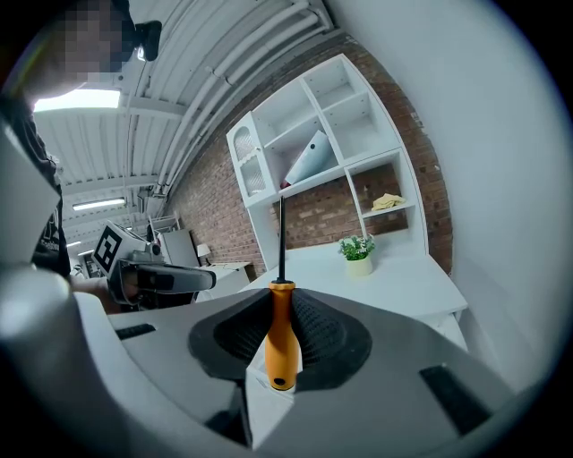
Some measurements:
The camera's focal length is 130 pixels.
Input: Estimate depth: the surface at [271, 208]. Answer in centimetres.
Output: 125.2 cm or so.
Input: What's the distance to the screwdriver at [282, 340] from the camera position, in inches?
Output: Estimated at 3.9 in.
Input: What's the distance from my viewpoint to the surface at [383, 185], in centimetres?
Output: 75.1 cm from the camera.
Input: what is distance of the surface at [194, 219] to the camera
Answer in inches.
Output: 87.5 in from the camera.
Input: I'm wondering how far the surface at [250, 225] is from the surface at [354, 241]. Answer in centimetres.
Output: Around 113.4 cm, point to point.
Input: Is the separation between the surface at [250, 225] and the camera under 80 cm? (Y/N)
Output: N
